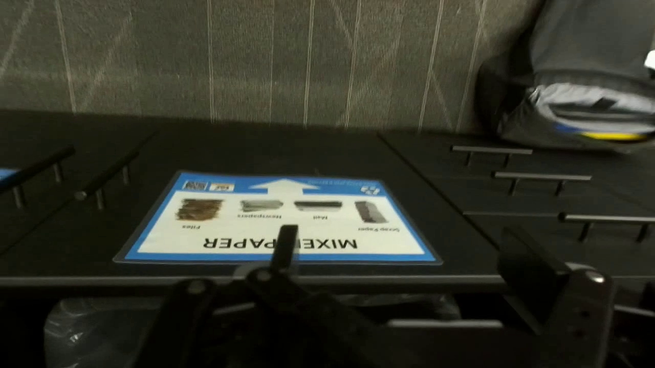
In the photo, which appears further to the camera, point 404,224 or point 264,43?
point 264,43

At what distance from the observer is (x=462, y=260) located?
36.5cm

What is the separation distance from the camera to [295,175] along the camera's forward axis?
1.806 ft

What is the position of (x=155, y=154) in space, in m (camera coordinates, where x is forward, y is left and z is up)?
(0.578, 0.267, 0.049)

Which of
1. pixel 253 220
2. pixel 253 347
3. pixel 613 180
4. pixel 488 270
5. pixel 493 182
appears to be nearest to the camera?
pixel 253 347

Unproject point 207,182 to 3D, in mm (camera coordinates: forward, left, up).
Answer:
(493, 160, 5)

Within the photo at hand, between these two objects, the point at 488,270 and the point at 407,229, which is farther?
the point at 407,229

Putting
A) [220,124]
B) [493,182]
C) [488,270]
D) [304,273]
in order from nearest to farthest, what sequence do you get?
[304,273]
[488,270]
[493,182]
[220,124]

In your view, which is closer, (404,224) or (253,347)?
(253,347)

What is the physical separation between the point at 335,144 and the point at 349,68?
0.928 ft

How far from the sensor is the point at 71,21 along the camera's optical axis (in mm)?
805

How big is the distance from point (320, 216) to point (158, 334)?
0.34m

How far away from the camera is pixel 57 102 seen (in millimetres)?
855

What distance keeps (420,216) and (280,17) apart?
0.63 meters

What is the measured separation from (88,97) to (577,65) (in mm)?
1148

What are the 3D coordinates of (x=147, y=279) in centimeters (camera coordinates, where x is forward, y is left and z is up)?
(29.8, 14.4, -7.5)

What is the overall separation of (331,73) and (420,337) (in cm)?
89.0

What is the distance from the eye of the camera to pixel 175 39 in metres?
0.85

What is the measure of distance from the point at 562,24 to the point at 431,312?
34.36 inches

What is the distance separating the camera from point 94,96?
0.86 metres

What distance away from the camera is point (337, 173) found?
57.4 centimetres

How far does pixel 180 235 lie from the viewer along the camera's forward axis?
0.36m

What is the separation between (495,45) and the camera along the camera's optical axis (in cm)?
96.2
